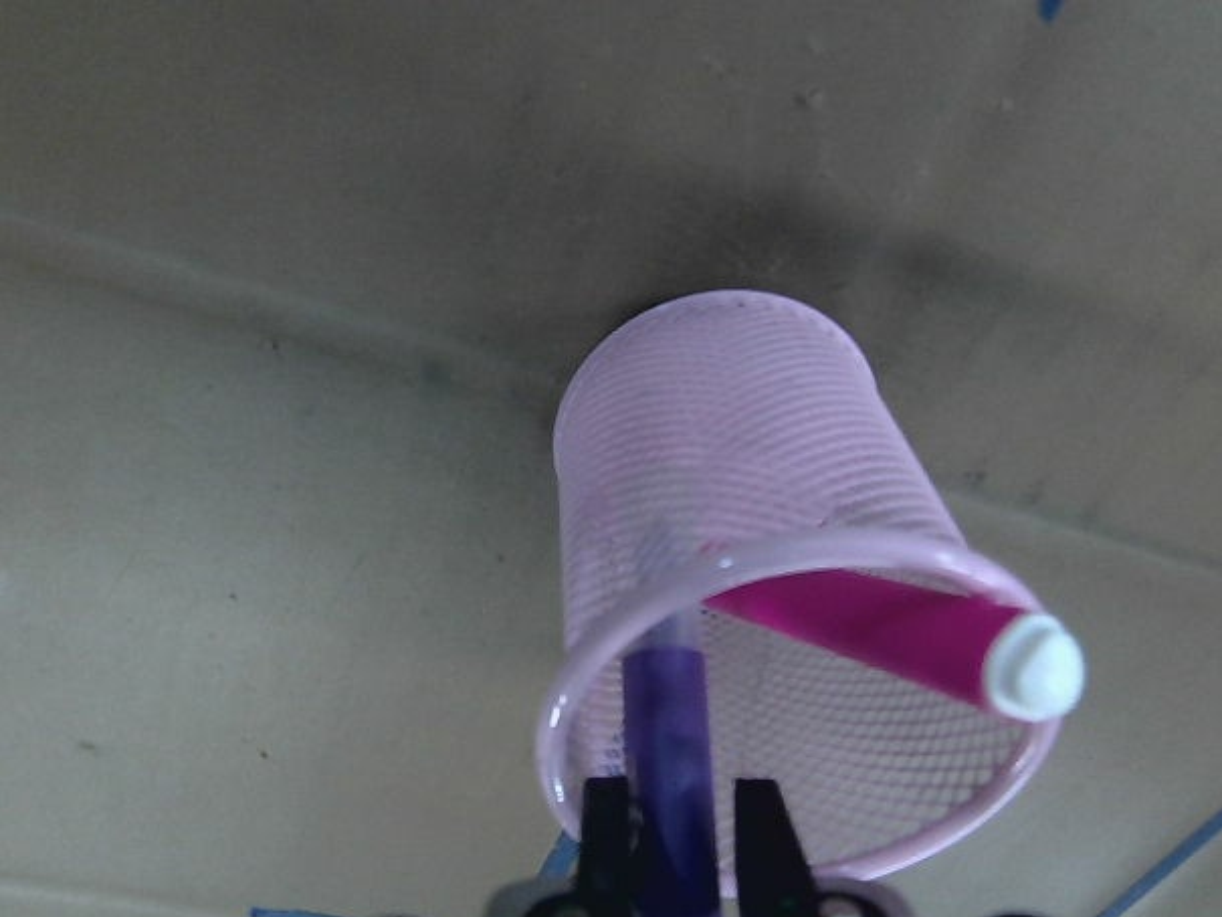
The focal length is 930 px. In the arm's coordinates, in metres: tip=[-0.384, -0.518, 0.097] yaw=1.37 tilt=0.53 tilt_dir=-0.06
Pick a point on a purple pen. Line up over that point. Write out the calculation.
Purple pen: pixel (673, 738)
Where the gripper would land: (689, 824)
Offset right in the picture ≈ -0.003 m
Offset up in the picture ≈ 0.019 m
Picture right, in the arm's axes = (cos(yaw), sin(yaw)) = (cos(1.37), sin(1.37)) = (0.199, 0.980)
Picture up, in the arm's axes = (-sin(yaw), cos(yaw)) = (-0.980, 0.199)
Move = offset right · picture right + offset up · picture up = -0.003 · (0.199, 0.980) + 0.019 · (-0.980, 0.199) = (-0.019, 0.001) m
Goal = tip + move = (-0.384, -0.518) + (-0.019, 0.001) = (-0.403, -0.517) m
Distance to move = √((-0.019)² + 0.001²) = 0.019 m
Lined up before moving (within 0.02 m)? 0.019 < 0.02, so yes
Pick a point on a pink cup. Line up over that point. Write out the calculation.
Pink cup: pixel (734, 425)
Where the gripper would land: (689, 824)
Offset right in the picture ≈ 0.013 m
Offset up in the picture ≈ 0.051 m
Picture right, in the arm's axes = (cos(yaw), sin(yaw)) = (cos(1.37), sin(1.37)) = (0.199, 0.980)
Picture up, in the arm's axes = (-sin(yaw), cos(yaw)) = (-0.980, 0.199)
Move = offset right · picture right + offset up · picture up = 0.013 · (0.199, 0.980) + 0.051 · (-0.980, 0.199) = (-0.047, 0.023) m
Goal = tip + move = (-0.384, -0.518) + (-0.047, 0.023) = (-0.431, -0.495) m
Distance to move = √((-0.047)² + 0.023²) = 0.052 m
Lined up before moving (within 0.02 m)? 0.052 ≥ 0.02, so no
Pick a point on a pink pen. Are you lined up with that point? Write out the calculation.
Pink pen: pixel (875, 629)
Where the gripper would land: (689, 824)
Offset right in the picture ≈ 0.033 m
Offset up in the picture ≈ 0.030 m
Picture right, in the arm's axes = (cos(yaw), sin(yaw)) = (cos(1.37), sin(1.37)) = (0.199, 0.980)
Picture up, in the arm's axes = (-sin(yaw), cos(yaw)) = (-0.980, 0.199)
Move = offset right · picture right + offset up · picture up = 0.033 · (0.199, 0.980) + 0.030 · (-0.980, 0.199) = (-0.023, 0.038) m
Goal = tip + move = (-0.384, -0.518) + (-0.023, 0.038) = (-0.407, -0.480) m
Distance to move = √((-0.023)² + 0.038²) = 0.044 m
Lined up (within 0.02 m)? 0.044 ≥ 0.02, so no
